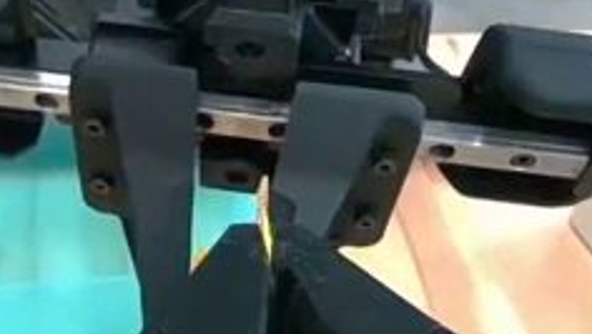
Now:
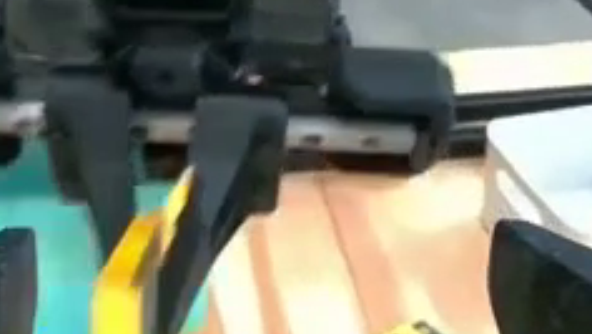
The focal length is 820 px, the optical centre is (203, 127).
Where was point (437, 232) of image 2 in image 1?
[520, 235]
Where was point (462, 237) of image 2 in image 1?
[548, 241]
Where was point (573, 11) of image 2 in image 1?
out of view
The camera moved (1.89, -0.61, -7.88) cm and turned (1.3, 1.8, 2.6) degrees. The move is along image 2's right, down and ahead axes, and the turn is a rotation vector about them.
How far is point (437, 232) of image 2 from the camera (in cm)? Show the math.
In image 1: (520, 235)
Lens distortion: small
With the camera's turn undone = (520, 235) rotated by (-1.3, -1.8, -2.6) degrees = (497, 239)
Parallax in x = 497 - 437 = 60 px
Pixels from centre = 497 - 203 = 294 px
Depth = (focal length * move right - pixels from centre * move ahead) / parallax = (820 * 1.89 - 294 * (-7.88)) / 60 = (1549.8 - (-2316.72)) / 60 = 3866.52 / 60 = 64.4 cm
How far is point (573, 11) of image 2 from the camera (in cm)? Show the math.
In image 1: out of view, so can't triangulate
Depth ~ 279.4 cm
